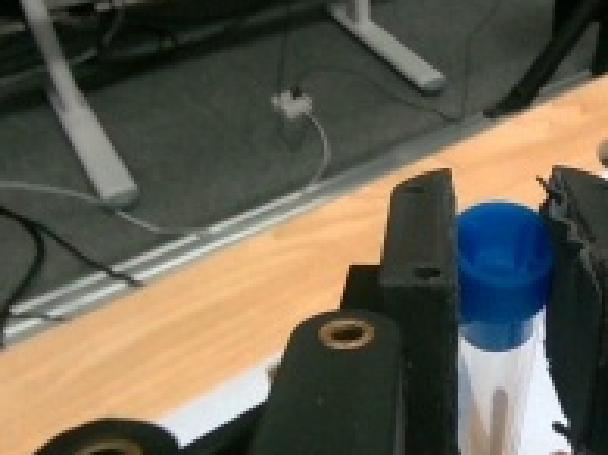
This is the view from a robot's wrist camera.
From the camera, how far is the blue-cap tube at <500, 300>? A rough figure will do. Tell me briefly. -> The depth is 0.1 meters.
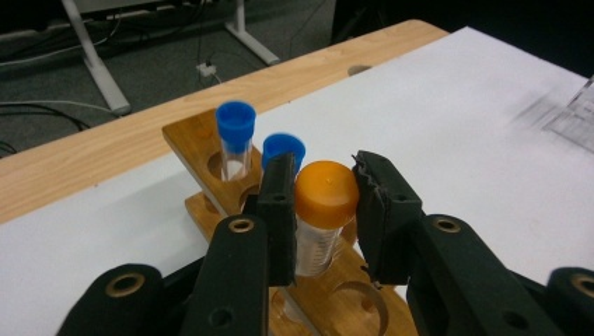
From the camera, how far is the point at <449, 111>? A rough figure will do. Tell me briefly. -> The depth is 0.4 meters.
